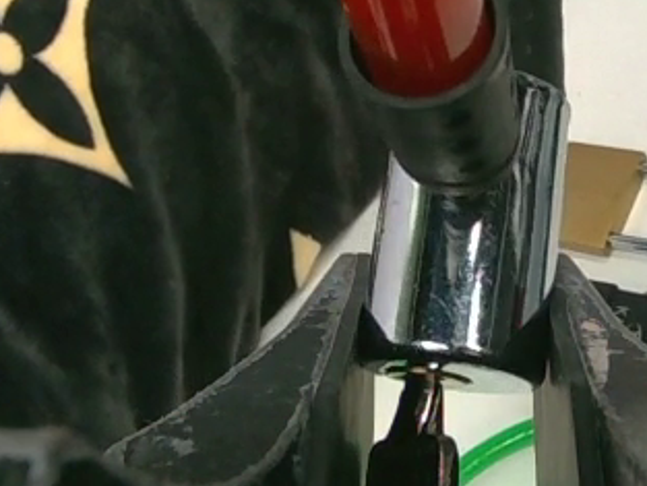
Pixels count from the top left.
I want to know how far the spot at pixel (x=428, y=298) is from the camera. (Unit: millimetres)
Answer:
112 millimetres
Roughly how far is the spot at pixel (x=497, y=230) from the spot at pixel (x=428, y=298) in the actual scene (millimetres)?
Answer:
12 millimetres
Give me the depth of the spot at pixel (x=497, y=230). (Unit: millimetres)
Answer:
111 millimetres
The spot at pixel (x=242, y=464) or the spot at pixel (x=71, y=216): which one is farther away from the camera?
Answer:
the spot at pixel (x=71, y=216)
